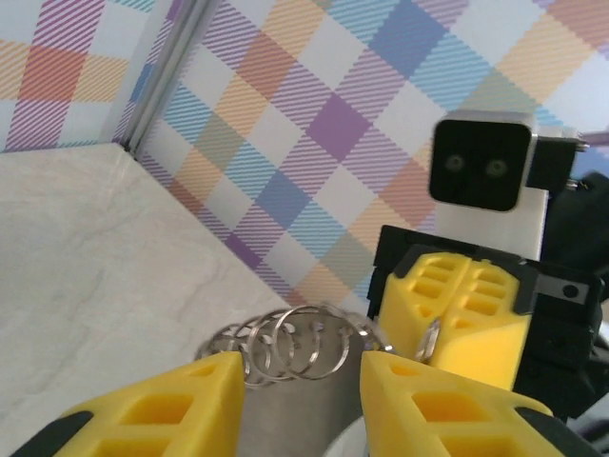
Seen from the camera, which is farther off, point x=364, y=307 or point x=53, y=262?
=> point x=364, y=307
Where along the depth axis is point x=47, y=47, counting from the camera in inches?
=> 20.5 inches
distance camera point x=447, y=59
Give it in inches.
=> 22.5 inches
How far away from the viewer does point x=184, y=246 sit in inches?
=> 25.7 inches
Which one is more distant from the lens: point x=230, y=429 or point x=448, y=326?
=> point x=448, y=326
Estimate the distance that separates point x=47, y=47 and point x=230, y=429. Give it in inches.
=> 24.9 inches
